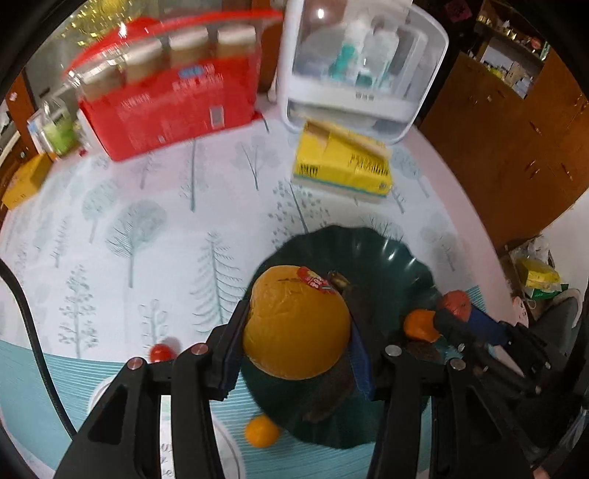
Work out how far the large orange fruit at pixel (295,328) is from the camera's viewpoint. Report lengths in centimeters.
It's roughly 9 cm from the lens.
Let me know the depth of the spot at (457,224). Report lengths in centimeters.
It's roughly 32 cm from the lens.
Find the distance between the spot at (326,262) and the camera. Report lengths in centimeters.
Somewhere near 25 cm.
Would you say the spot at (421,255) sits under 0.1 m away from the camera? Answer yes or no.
no
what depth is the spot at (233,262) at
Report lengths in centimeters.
Depth: 24 cm.
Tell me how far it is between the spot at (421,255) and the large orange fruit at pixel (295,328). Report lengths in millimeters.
I get 267 mm.
